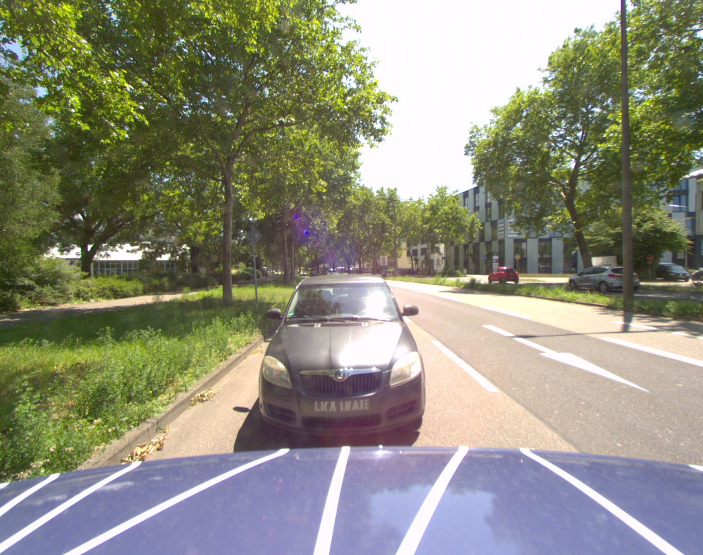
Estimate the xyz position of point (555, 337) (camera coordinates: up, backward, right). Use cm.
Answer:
(-138, -822, 474)

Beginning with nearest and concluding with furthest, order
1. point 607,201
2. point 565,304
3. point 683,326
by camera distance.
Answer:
point 683,326 < point 565,304 < point 607,201

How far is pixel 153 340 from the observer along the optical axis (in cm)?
720

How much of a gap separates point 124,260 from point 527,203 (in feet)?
180

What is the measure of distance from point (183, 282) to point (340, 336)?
25096 mm

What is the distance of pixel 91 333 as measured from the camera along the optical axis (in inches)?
327

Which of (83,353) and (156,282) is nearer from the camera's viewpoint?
(83,353)

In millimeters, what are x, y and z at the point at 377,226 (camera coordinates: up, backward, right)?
(7595, -52041, 3838)

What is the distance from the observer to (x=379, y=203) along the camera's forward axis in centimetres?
5127

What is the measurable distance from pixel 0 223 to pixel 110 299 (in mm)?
6784

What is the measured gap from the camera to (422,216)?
6304cm

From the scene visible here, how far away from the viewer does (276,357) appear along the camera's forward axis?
3267 mm

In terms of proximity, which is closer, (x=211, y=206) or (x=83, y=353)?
(x=83, y=353)

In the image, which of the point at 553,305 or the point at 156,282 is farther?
the point at 156,282

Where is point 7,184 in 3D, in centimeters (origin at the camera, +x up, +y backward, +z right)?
(326, -1201, -1206)

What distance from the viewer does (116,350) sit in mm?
6485

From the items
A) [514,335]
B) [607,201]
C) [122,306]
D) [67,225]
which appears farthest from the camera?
[607,201]

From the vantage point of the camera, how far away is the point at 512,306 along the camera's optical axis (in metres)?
14.1

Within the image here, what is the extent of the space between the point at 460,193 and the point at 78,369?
80087 millimetres

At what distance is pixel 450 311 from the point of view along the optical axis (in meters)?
13.1

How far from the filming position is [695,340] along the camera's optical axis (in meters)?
7.60

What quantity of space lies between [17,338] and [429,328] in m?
9.78

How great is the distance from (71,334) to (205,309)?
4961 mm
